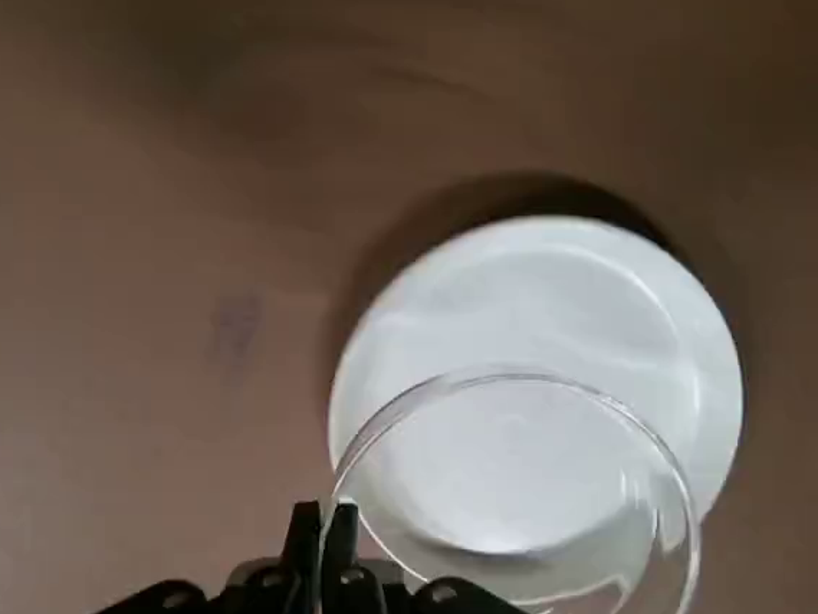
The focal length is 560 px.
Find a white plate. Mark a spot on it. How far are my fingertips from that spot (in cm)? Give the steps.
Where the fingertips would meet: at (329, 528), depth ≈ 15.6 cm
White plate: at (577, 298), depth ≈ 24.7 cm
Forward = object depth - fingertip depth = 24.7 - 15.6 = 9.1 cm
Right of the fingertips ≈ 10.5 cm
Down from the fingertips ≈ -7.0 cm
Distance = sqrt(forward^2 + right^2 + down^2) = sqrt(9.1^2 + 10.5^2 + (-7.0)^2) = 15.6 cm
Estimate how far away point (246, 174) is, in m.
0.237
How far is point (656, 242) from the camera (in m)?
0.248
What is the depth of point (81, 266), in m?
0.243
